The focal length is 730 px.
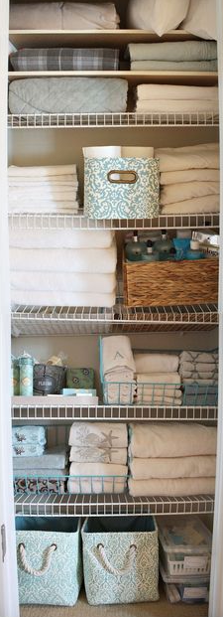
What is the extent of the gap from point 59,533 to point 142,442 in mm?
418

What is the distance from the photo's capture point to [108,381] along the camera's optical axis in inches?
101

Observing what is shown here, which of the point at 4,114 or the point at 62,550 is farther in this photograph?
the point at 62,550

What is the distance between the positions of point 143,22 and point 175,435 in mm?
1411

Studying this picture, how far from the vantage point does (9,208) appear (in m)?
2.52

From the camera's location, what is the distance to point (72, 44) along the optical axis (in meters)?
2.62

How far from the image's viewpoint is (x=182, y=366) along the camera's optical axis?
8.59 feet

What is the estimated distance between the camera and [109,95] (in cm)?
249

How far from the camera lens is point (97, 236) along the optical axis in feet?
8.28

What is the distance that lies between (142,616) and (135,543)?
23cm

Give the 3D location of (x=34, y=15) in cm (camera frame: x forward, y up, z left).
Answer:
(249, 99, 26)

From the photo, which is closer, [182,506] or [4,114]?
[4,114]

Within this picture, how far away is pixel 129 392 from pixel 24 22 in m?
1.32

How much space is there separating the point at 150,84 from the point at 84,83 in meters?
0.22

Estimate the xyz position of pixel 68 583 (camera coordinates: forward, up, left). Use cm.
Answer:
(252, -94, 15)

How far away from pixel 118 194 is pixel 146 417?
0.84 m

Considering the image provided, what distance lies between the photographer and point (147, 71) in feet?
8.16

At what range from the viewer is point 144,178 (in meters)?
2.44

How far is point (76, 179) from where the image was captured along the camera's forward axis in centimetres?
255

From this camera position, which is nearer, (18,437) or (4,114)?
(4,114)

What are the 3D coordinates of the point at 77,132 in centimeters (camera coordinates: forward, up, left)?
(281, 67, 13)
